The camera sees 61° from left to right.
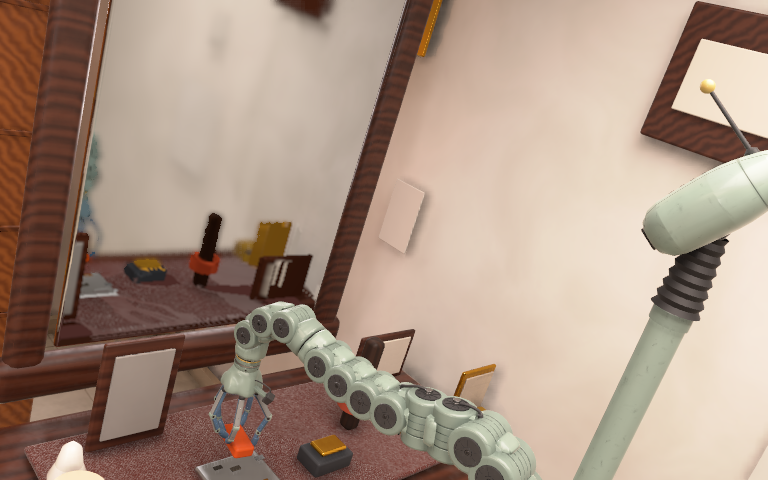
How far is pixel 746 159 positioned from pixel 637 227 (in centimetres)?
109.6

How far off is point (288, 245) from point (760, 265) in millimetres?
1369

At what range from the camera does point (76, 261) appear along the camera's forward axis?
5.538ft

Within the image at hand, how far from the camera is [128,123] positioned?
5.332 ft

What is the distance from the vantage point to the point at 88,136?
62.15 inches

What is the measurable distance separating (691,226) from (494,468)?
0.55 metres

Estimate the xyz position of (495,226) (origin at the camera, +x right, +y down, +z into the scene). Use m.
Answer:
(0.380, -0.046, 2.244)

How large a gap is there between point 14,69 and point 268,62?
2.302 ft

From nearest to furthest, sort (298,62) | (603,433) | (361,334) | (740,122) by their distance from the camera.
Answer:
(603,433), (740,122), (298,62), (361,334)

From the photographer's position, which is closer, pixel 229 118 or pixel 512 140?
pixel 229 118

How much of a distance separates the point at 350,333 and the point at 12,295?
1394 millimetres

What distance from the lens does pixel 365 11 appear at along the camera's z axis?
1972mm

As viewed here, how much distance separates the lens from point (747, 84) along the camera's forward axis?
1.65 metres

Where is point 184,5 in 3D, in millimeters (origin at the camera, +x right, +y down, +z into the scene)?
(-483, -568, 1594)

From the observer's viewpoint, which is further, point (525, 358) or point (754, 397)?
point (525, 358)

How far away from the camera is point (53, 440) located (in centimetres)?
162.5

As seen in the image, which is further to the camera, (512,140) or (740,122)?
(512,140)

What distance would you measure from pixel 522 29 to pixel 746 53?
0.71m

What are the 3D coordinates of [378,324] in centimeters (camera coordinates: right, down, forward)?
(-2.2, 33.9, 263.7)

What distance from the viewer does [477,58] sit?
2.28 meters

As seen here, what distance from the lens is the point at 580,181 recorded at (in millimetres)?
2026

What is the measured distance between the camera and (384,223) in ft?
8.38

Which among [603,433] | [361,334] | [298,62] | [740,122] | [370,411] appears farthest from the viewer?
[361,334]
